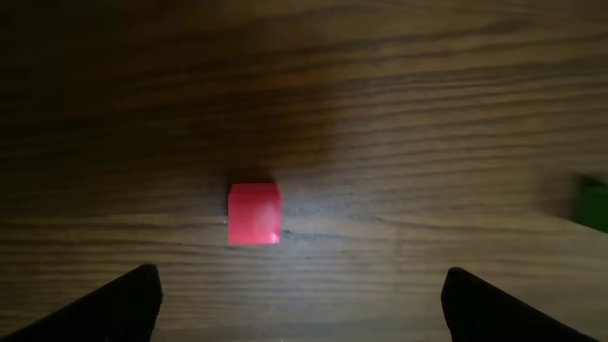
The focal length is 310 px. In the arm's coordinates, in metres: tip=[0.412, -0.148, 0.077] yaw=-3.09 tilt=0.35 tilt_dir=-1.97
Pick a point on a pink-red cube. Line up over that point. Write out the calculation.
Pink-red cube: pixel (255, 214)
Where the gripper would land: (281, 223)
Gap right in the image: about -0.014 m
Gap up in the image: about 0.005 m
Image right, in the arm's axes = (cos(yaw), sin(yaw)) = (cos(-3.09), sin(-3.09)) = (-0.999, -0.052)
Image up, in the arm's axes = (-sin(yaw), cos(yaw)) = (0.052, -0.999)
Move = gap right * image right + gap up * image up = -0.014 * (-0.999, -0.052) + 0.005 * (0.052, -0.999) = (0.014, -0.004) m
New position = tip + move = (0.412, -0.148) + (0.014, -0.004) = (0.426, -0.152) m
Distance to move = sqrt(0.014^2 + (-0.004)^2) = 0.015 m
Lined up before the move (within 0.02 m)? 0.015 < 0.02, so yes
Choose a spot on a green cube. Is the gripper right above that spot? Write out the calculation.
Green cube: pixel (594, 201)
Where the gripper would land: (281, 223)
Gap right in the image: about 0.205 m
Gap up in the image: about 0.007 m
Image right, in the arm's axes = (cos(yaw), sin(yaw)) = (cos(-3.09), sin(-3.09)) = (-0.999, -0.052)
Image up, in the arm's axes = (-sin(yaw), cos(yaw)) = (0.052, -0.999)
Move = gap right * image right + gap up * image up = 0.205 * (-0.999, -0.052) + 0.007 * (0.052, -0.999) = (-0.204, -0.018) m
New position = tip + move = (0.412, -0.148) + (-0.204, -0.018) = (0.208, -0.166) m
Distance to move = sqrt((-0.204)^2 + (-0.018)^2) = 0.205 m
Lined up (within 0.02 m)? 0.205 >= 0.02, so no
